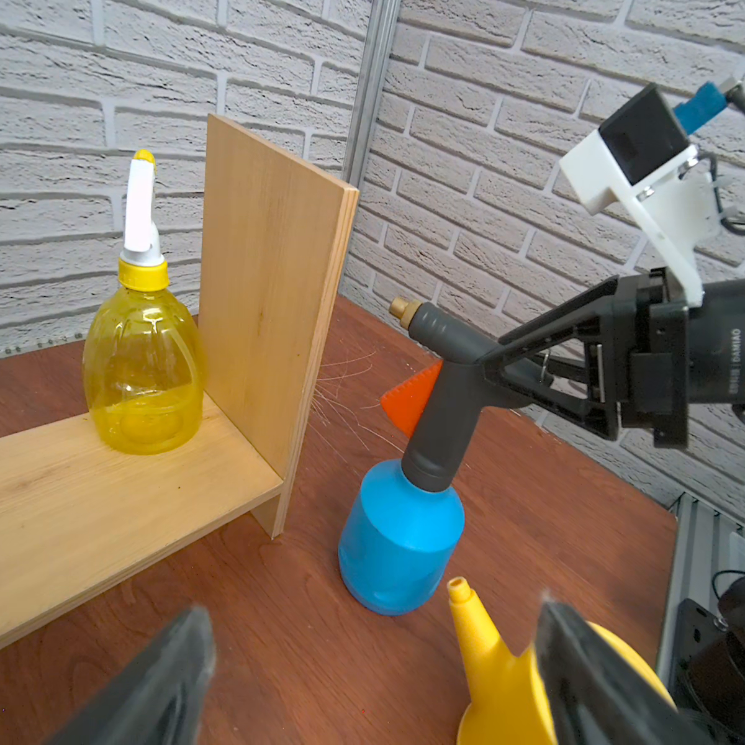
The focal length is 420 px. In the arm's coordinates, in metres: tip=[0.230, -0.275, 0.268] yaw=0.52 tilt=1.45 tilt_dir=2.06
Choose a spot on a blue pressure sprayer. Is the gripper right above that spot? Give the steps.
Blue pressure sprayer: pixel (400, 536)
Spot straight below the gripper: below the picture
Gap right in the picture: about 0.056 m
Gap up in the picture: about 0.149 m
Picture right, in the arm's axes = (cos(yaw), sin(yaw)) = (cos(0.52), sin(0.52)) = (0.868, 0.497)
Picture up, in the arm's axes = (-sin(yaw), cos(yaw)) = (-0.497, 0.868)
Move = gap right * picture right + gap up * picture up = 0.056 * (0.868, 0.497) + 0.149 * (-0.497, 0.868) = (-0.025, 0.157) m
Goal = tip + move = (0.230, -0.275) + (-0.025, 0.157) = (0.205, -0.118) m
Length of the move = sqrt((-0.025)^2 + 0.157^2) = 0.159 m
Lined up (within 0.02 m)? 0.159 >= 0.02, so no
